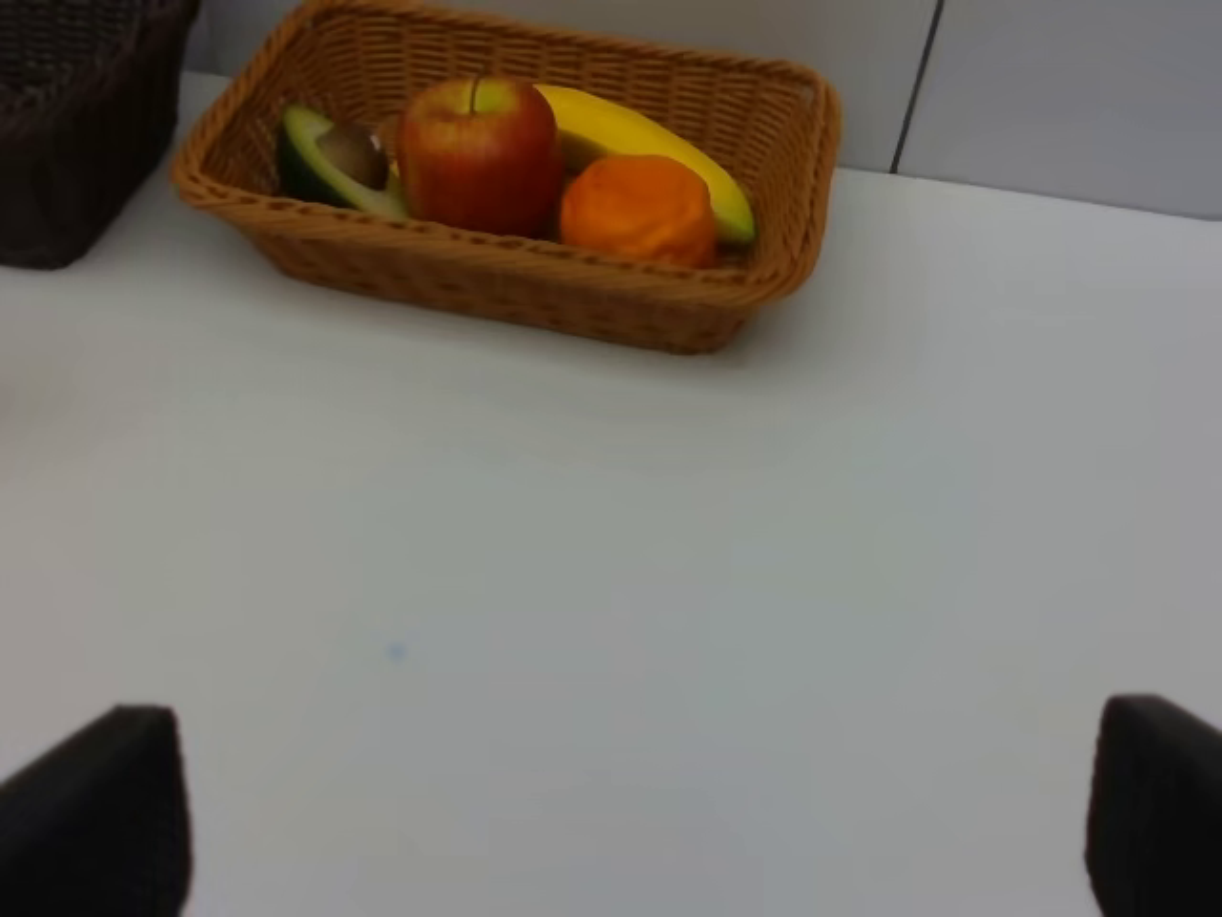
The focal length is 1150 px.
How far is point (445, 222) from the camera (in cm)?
54.3
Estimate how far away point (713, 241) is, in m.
0.53
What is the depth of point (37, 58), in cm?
60.2
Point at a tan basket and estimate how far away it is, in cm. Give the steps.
Location: (518, 289)
Opposite edges: (201, 119), (825, 223)
Size in pixels = sqrt((825 - 201)^2 + (223 - 119)^2) = 633 px
Real size ≈ 29.2 cm
Depth = focal length * real size / size in pixels = 1150 * 29.2 / 633 = 53.0 cm
